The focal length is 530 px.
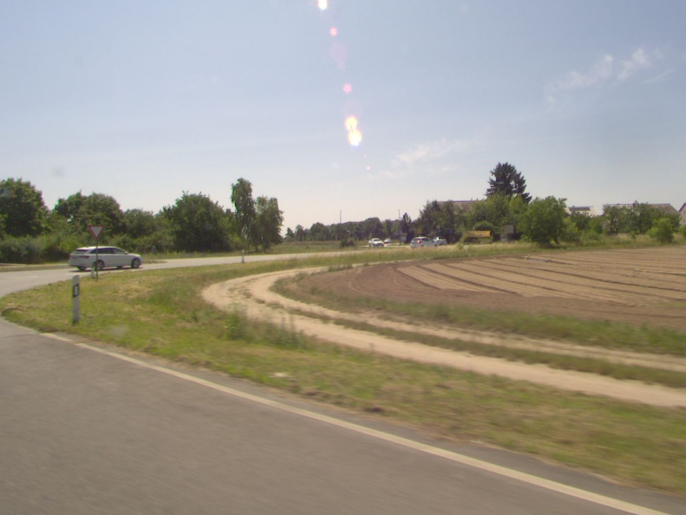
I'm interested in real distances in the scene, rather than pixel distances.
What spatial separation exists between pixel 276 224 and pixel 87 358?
66665 mm

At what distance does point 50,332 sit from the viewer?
10.5 metres

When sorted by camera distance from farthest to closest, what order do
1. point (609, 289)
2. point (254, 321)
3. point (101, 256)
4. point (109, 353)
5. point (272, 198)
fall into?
point (272, 198)
point (101, 256)
point (609, 289)
point (254, 321)
point (109, 353)

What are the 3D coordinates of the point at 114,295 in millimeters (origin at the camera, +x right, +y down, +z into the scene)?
(-8082, 1292, 19717)

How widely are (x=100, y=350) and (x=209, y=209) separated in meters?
73.1

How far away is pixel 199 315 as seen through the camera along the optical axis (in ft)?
45.3

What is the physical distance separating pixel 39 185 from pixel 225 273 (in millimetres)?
60739

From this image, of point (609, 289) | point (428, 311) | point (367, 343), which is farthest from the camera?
point (609, 289)

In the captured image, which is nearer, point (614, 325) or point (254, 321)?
point (614, 325)

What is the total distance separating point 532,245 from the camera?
2562 inches

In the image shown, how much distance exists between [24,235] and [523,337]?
66544mm

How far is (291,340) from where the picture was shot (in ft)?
29.7

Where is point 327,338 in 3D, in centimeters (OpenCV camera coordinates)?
(-30, 155, 1072)

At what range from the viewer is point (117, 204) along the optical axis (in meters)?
82.2

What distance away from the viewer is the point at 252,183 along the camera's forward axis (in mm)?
74636

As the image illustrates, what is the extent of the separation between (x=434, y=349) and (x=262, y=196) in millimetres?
67564

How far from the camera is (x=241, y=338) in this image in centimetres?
967

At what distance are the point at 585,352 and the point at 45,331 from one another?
1001 cm

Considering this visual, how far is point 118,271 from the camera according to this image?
3139cm

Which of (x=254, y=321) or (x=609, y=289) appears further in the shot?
(x=609, y=289)

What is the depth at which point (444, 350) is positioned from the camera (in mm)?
9257

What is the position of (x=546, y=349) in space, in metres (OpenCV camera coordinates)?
(3.25, 1.40, 8.26)

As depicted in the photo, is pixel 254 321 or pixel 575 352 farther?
pixel 254 321
